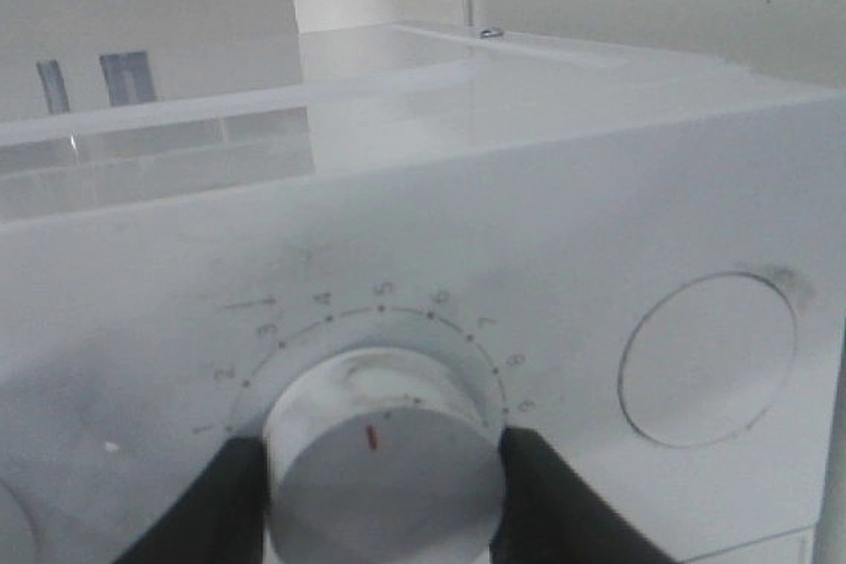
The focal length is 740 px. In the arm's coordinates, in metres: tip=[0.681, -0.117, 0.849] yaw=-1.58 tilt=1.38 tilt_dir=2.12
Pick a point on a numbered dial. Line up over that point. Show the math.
Numbered dial: pixel (387, 511)
Going straight down, the gripper lands at: (370, 496)
Gap right in the picture ≈ 0.008 m
Gap up in the picture ≈ 0.012 m, ignoring height (the point only appears below the landing spot because of the viewpoint)
Picture right, in the arm's axes = (cos(yaw), sin(yaw)) = (cos(-1.58), sin(-1.58)) = (-0.009, -1.000)
Picture up, in the arm's axes = (-sin(yaw), cos(yaw)) = (1.000, -0.009)
Move = gap right × picture right + gap up × picture up = 0.008 × (-0.009, -1.000) + 0.012 × (1.000, -0.009) = (0.012, -0.008) m
Target = tip + move = (0.681, -0.117) + (0.012, -0.008) = (0.693, -0.125) m
Distance to move = √(0.012² + (-0.008)²) = 0.014 m
Lined up already (within 0.02 m)? 0.014 < 0.02, so yes
